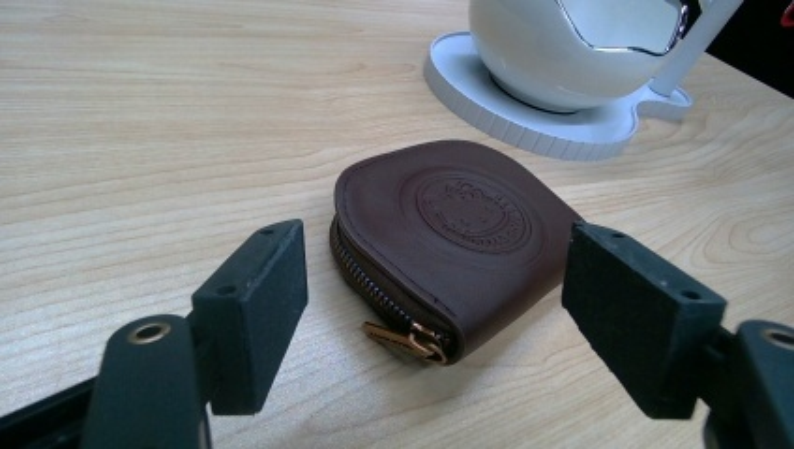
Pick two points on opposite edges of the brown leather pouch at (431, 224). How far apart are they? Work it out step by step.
Real size ≈ 8.5 cm
Edges: (378, 158), (510, 321)
Size in pixels = √((510 - 378)² + (321 - 158)²) = 210 px
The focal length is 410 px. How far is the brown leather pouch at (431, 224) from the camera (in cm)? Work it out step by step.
Distance from the camera = focal length · real size / size in pixels = 410 · 8.5 / 210 = 16.6 cm
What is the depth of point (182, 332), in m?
0.06
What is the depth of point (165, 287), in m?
0.14
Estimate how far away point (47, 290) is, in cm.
13.4
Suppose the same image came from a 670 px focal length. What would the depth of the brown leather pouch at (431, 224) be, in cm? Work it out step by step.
Distance from the camera = focal length · real size / size in pixels = 670 · 8.5 / 210 = 27.1 cm
